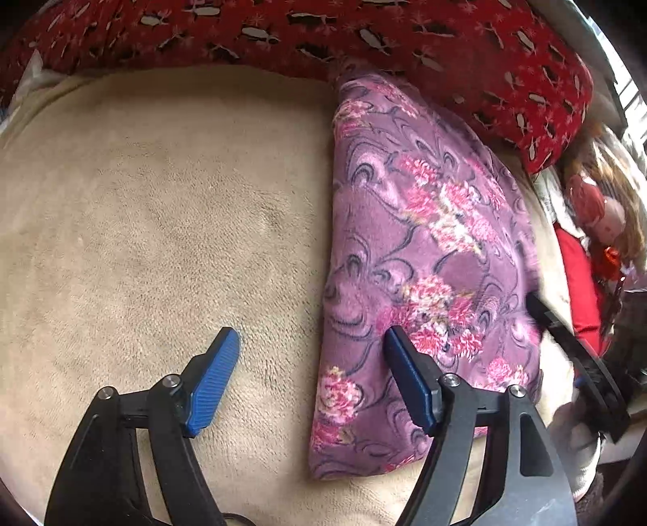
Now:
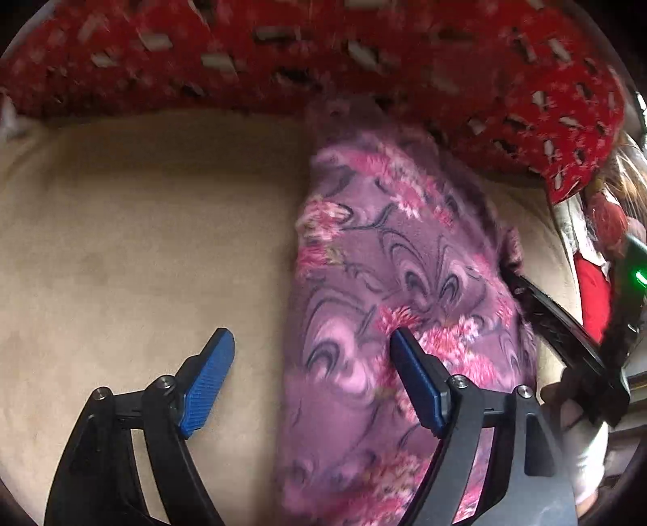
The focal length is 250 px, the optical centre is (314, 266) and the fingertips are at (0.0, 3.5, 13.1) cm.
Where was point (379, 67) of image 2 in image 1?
[383, 49]
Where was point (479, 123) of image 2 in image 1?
[460, 97]
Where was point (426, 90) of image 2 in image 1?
[418, 68]
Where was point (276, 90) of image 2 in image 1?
[299, 60]
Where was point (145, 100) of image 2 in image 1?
[182, 59]
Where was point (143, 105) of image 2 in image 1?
[179, 63]
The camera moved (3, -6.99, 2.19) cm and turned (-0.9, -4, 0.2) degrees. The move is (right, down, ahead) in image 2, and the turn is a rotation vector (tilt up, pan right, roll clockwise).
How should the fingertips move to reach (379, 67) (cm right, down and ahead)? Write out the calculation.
Match in image 1: (383, 49)
Lens distortion: too large to triangulate
Depth by eye ~ 14.5 cm
Right of the camera ~ 5.1 cm
Down from the camera ~ -15.6 cm
From the fingertips = (right, down, depth) - fingertips = (5.1, -15.6, 14.5) - (0.0, 3.5, 13.1) = (5.1, -19.1, 1.4) cm
Between the fingers? no
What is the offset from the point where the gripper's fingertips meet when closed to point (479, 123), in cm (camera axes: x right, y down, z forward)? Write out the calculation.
Match in image 1: (460, 97)
Lens distortion: too large to triangulate
Depth by eye ~ 17.4 cm
Right of the camera ~ 16.1 cm
Down from the camera ~ -13.9 cm
From the fingertips = (right, down, depth) - fingertips = (16.1, -13.9, 17.4) - (0.0, 3.5, 13.1) = (16.1, -17.4, 4.3) cm
Between the fingers? no
